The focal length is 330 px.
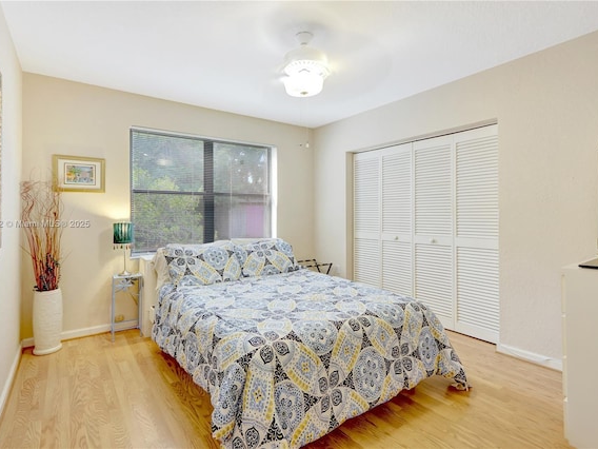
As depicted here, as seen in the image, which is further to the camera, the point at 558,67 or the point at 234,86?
the point at 234,86

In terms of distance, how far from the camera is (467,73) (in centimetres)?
298

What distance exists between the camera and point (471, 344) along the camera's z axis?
3.07 m

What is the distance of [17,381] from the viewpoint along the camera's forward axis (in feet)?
7.45

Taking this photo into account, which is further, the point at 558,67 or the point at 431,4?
the point at 558,67

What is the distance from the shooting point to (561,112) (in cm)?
249

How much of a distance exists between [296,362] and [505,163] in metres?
2.44

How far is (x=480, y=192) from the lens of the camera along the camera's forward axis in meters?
3.09

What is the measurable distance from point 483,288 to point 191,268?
106 inches

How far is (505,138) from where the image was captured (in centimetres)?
281

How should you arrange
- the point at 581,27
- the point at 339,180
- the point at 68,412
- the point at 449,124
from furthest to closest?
the point at 339,180
the point at 449,124
the point at 581,27
the point at 68,412

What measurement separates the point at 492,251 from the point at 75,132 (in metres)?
4.05

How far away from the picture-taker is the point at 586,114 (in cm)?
237

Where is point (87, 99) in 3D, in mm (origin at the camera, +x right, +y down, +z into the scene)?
(-2047, -1207, 3119)

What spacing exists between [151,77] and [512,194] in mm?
3334

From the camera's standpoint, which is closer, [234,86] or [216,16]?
[216,16]

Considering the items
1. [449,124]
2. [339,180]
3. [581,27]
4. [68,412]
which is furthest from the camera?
[339,180]

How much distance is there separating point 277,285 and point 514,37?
2580 millimetres

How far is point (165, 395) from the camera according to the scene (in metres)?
2.14

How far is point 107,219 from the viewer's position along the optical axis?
3230 millimetres

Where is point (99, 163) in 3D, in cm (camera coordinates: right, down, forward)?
(-197, -60, 318)

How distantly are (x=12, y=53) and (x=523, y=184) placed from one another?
4071 mm

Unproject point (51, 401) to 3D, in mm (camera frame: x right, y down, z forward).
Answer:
(-1580, 1124, 2045)
